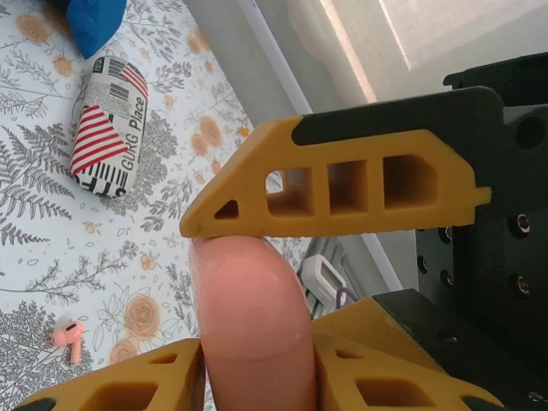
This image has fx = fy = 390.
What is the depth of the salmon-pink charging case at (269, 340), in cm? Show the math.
Physical span ≈ 2.1 cm
Opposite edges: (202, 350), (311, 334)
Span in the image = √((311 - 202)² + (350 - 334)²) = 110 px
Distance = focal length · physical span / span in the image = 390 · 2.1 / 110 = 7.4 cm
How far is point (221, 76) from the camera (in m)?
0.616
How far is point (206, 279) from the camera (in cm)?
7.4
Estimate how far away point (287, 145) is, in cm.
7.9
